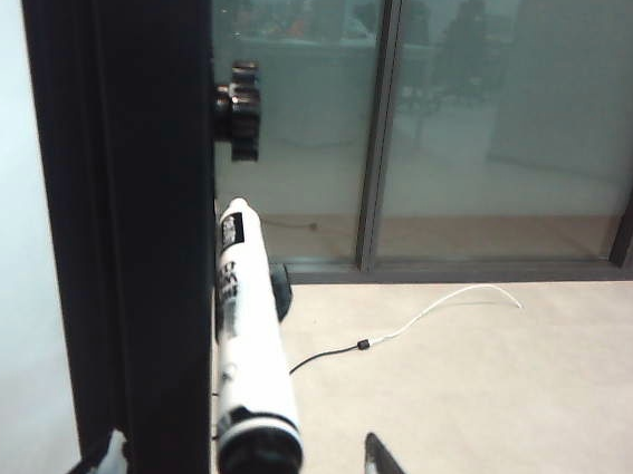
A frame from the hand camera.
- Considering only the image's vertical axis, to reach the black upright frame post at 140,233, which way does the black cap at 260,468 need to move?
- up
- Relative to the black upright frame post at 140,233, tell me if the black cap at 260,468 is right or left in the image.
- right
